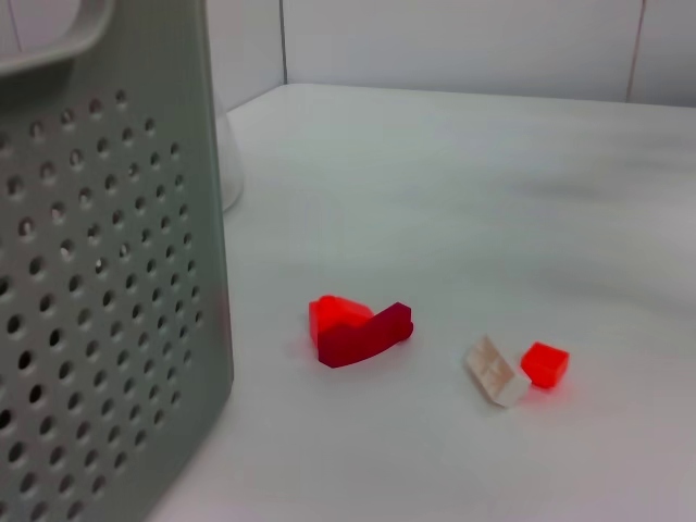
- Taking the point at 301,497 as the closer one, how much farther is the point at 520,212?
- Seen from the camera, the point at 520,212 lies further off than the point at 301,497 by about 21.6 centimeters.
- Taking the point at 333,313 as the closer one, how much farther is the point at 567,240?
- Seen from the camera, the point at 567,240 lies further off than the point at 333,313 by about 10.1 centimeters.
- Taking the point at 170,442 as the closer one, how much farther is the point at 235,116?
- Seen from the camera, the point at 235,116 lies further off than the point at 170,442 by about 45.9 centimeters.
- Compute the depth of the point at 654,120 in camera coordinates.
- From the lens, the point at 654,120 is about 63.4 centimeters away.
